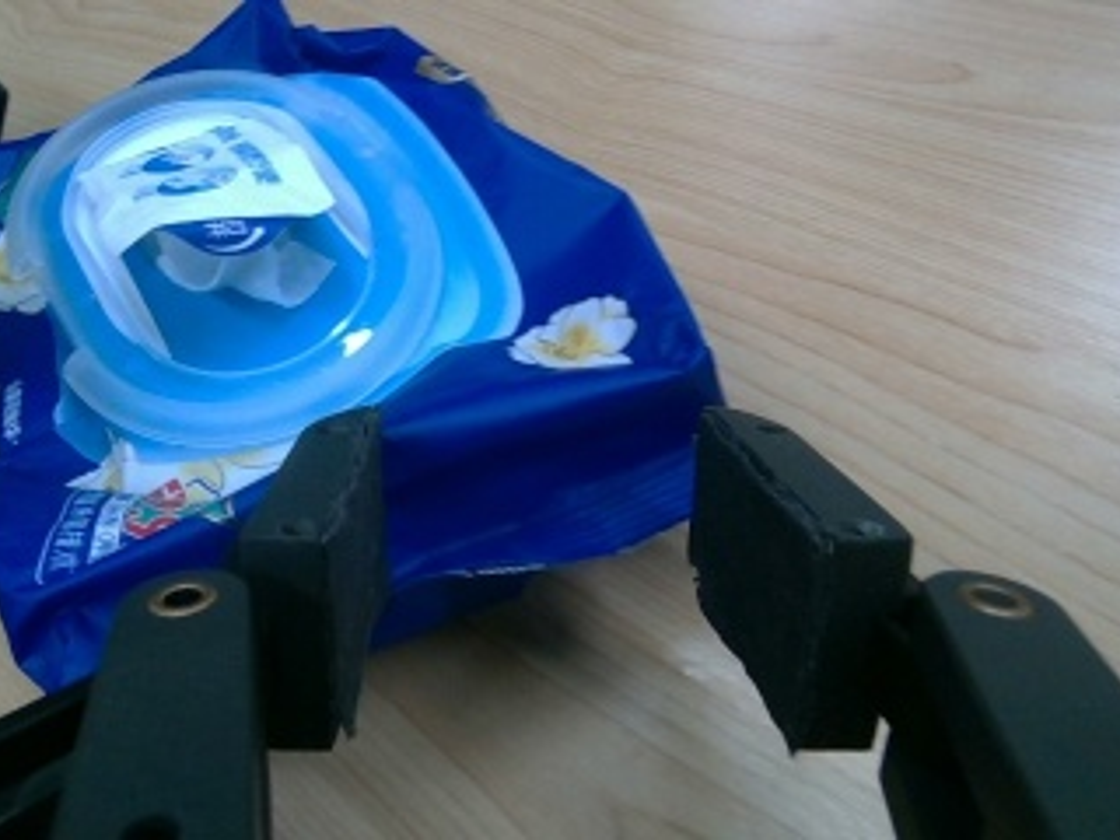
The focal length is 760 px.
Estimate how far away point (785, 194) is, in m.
0.20
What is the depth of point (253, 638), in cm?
6.3
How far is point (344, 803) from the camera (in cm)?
12.8
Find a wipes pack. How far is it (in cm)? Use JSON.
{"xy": [281, 250], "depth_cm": 14.7}
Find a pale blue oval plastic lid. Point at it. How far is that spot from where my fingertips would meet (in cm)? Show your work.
Where the fingertips would meet: pixel (537, 464), depth ≈ 11.2 cm
Pale blue oval plastic lid: pixel (204, 372), depth ≈ 14.0 cm
Ahead = object depth - fingertip depth = 14.0 - 11.2 = 2.8 cm
Right of the fingertips ≈ -5.9 cm
Down from the fingertips ≈ -1.5 cm
Total distance = √(ahead² + right² + down²) = √(2.8² + (-5.9)² + (-1.5)²) = 6.7 cm
